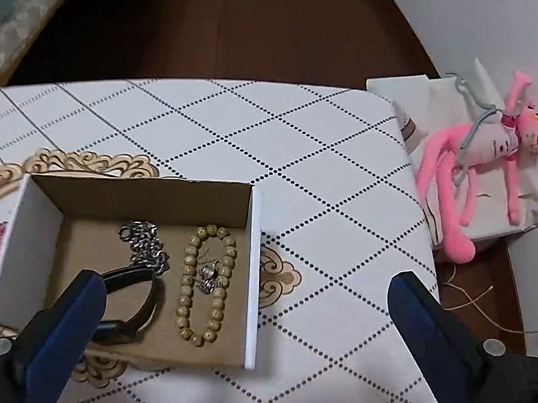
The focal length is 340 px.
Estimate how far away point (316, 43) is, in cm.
114.7
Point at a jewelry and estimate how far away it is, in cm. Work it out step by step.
Location: (210, 278)
Edges: (181, 281), (227, 289)
Span in the image = sqrt((227 - 181)**2 + (289 - 281)**2) = 47 px
Real span ~ 3.6 cm
Depth = focal length * real span / span in the image = 340 * 3.6 / 47 = 26.0 cm
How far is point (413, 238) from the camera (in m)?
0.288
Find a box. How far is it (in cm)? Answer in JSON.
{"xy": [66, 221], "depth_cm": 28.2}
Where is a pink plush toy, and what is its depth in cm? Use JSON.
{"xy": [523, 131], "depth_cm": 53.0}
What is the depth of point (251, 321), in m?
0.183
